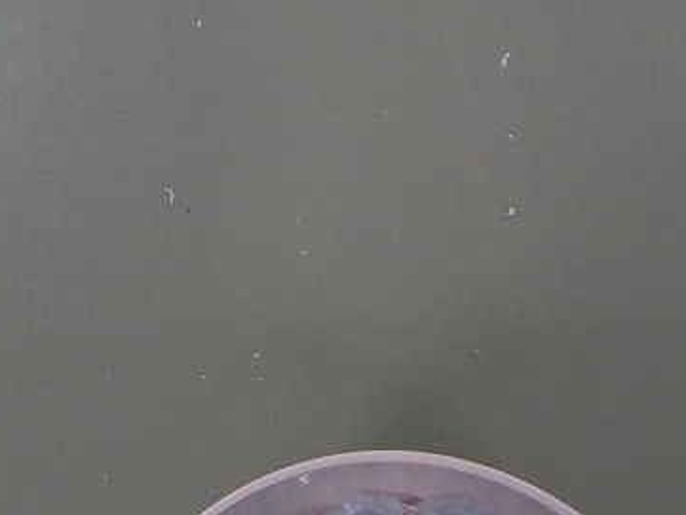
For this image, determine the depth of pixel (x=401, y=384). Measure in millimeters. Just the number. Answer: 372
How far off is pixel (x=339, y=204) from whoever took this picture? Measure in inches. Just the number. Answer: 15.5
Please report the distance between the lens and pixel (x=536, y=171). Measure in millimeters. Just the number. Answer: 382
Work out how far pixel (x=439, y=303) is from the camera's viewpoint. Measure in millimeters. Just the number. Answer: 377
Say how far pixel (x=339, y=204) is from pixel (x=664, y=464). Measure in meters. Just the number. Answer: 0.172
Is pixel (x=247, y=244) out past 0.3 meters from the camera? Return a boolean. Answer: true
